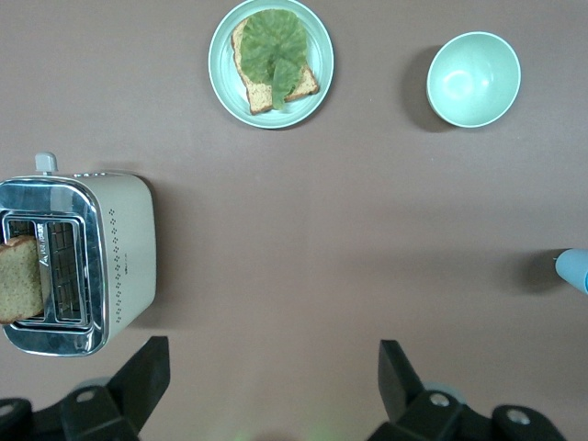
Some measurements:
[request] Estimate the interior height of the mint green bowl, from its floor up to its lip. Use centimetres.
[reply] 4.3 cm
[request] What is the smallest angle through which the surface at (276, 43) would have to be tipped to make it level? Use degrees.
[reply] 3 degrees
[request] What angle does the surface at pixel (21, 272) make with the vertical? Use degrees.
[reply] 15 degrees
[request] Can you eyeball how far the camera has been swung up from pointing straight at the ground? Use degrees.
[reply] 10 degrees
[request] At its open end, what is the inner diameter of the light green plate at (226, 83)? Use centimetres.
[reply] 19.0 cm
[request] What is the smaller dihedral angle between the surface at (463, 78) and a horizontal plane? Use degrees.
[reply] 6 degrees
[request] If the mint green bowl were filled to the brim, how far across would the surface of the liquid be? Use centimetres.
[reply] 12.3 cm
